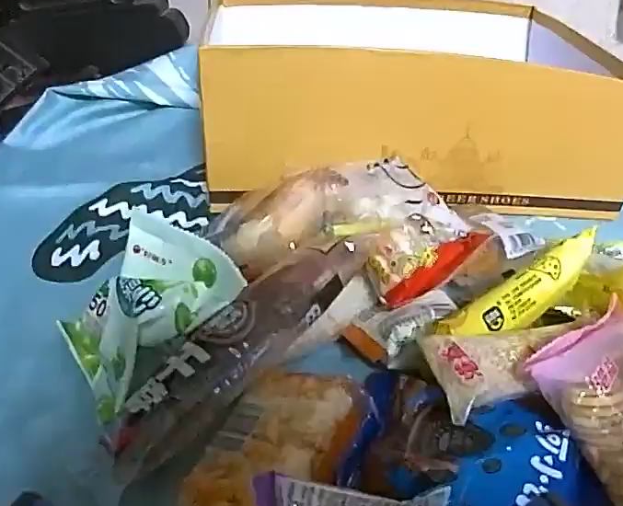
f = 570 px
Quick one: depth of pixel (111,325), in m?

The camera is 0.268 m from pixel (111,325).

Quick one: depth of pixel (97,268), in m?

The camera is 0.341 m from pixel (97,268).

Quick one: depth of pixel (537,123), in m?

The camera is 0.360 m from pixel (537,123).

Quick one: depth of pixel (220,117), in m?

The camera is 0.350 m from pixel (220,117).

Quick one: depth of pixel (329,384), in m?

The camera is 0.229 m from pixel (329,384).

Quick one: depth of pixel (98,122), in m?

The camera is 0.517 m from pixel (98,122).

